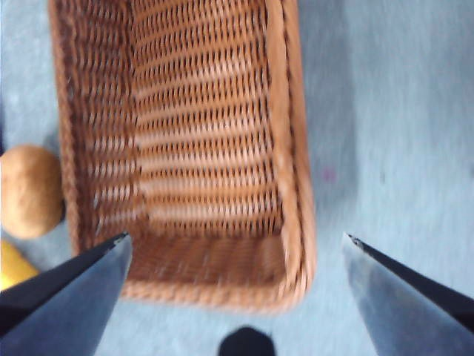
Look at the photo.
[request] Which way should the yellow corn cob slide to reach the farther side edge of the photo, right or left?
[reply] Right.
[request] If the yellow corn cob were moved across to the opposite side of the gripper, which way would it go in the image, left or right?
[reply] Right.
